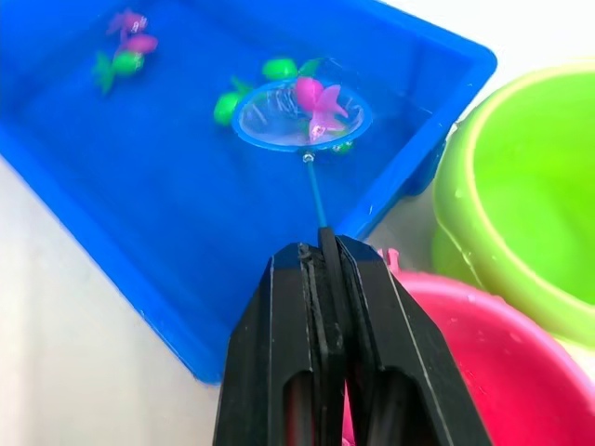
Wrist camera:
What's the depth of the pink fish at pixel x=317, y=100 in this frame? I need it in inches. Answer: It's roughly 8.2 inches from the lens.
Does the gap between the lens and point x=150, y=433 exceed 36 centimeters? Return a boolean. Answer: False
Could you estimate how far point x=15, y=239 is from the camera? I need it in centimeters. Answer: The depth is 25.1 centimeters.
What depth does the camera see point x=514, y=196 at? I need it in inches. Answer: It's roughly 8.3 inches from the lens.
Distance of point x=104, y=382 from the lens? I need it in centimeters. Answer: The camera is 20.8 centimeters from point x=104, y=382.
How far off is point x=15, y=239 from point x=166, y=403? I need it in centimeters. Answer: I get 16.1 centimeters.
